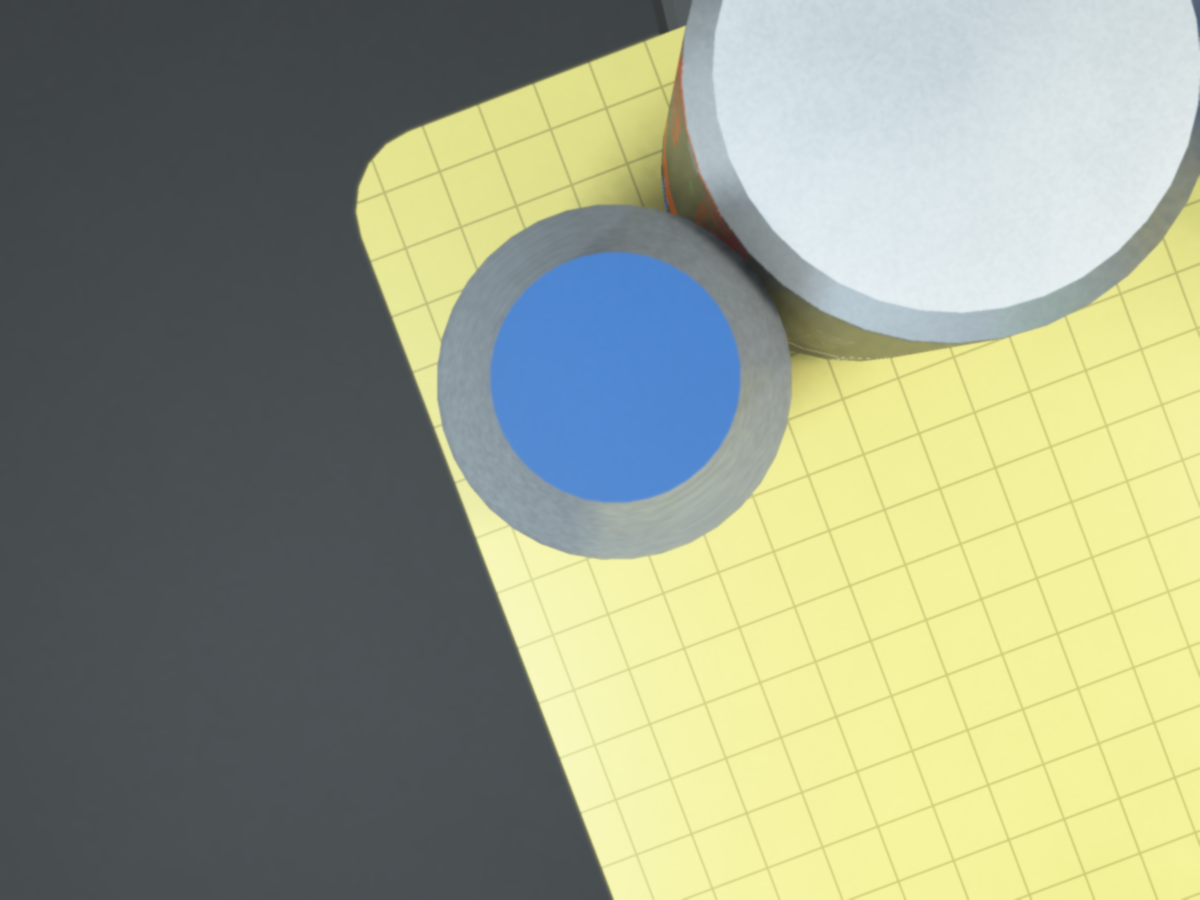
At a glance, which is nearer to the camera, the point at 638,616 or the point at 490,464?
the point at 490,464

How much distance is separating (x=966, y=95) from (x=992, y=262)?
2.3cm

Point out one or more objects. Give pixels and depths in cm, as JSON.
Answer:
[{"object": "bottle", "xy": [614, 382], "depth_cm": 22.7}]

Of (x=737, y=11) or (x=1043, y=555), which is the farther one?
(x=1043, y=555)

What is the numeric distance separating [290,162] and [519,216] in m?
0.848

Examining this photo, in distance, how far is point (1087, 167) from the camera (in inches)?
10.14

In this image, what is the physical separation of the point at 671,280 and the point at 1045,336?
16.1 cm

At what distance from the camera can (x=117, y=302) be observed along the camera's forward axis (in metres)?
1.189

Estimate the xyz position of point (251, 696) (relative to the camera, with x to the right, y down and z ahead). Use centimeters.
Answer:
(-21.9, 15.5, 119.4)

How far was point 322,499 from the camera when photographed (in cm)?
119.1

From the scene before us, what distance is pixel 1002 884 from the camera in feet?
1.215

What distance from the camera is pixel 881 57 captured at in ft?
0.844

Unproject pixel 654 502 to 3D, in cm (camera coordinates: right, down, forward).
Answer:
(0.7, 0.7, 25.2)

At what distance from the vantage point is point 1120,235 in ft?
0.845

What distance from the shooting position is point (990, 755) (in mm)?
370

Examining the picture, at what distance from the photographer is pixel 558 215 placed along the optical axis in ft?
0.883

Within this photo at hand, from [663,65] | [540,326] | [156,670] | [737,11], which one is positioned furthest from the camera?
[156,670]

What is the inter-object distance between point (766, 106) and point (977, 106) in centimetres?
2.9
